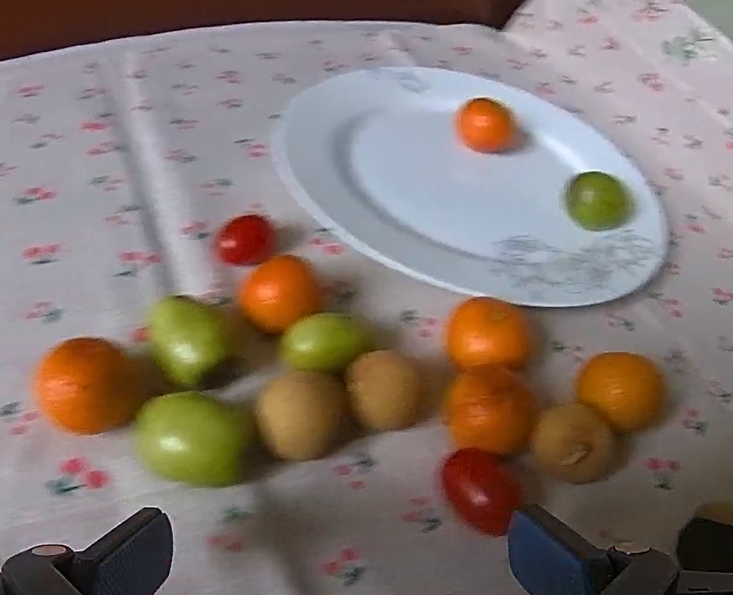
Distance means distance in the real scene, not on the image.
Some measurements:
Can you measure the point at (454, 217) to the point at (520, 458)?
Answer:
12.9 centimeters
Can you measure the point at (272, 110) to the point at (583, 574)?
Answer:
30.4 centimeters
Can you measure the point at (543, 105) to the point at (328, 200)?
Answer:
18.5 centimeters
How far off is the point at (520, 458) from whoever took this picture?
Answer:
20.6 centimeters
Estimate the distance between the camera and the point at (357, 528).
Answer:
18.2 centimeters
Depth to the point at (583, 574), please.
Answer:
9.9 centimeters
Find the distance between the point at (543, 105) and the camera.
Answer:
38.1 centimeters
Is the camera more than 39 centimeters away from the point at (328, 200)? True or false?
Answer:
False
